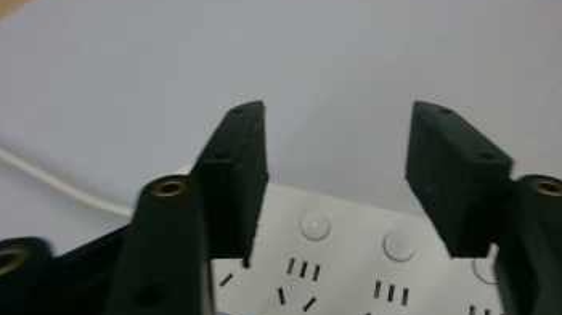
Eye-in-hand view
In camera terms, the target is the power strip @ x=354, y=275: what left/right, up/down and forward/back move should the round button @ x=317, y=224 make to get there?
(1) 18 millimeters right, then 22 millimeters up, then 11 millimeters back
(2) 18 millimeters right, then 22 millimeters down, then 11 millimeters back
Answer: (2) 18 millimeters right, then 22 millimeters down, then 11 millimeters back
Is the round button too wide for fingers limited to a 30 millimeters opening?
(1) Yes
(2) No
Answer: (2) No
